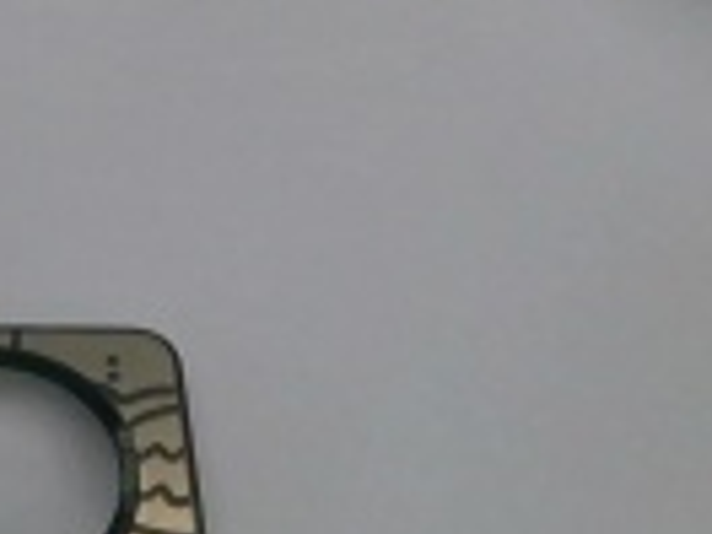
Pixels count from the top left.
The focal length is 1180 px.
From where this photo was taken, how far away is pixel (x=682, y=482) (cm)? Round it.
Around 26cm.

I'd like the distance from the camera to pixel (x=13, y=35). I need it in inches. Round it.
Around 12in.

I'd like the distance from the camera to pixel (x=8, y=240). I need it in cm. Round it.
Around 26cm.

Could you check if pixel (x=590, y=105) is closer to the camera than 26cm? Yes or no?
No.

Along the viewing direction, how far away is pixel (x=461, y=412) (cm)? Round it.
Around 26cm.

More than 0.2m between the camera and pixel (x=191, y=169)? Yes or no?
Yes.

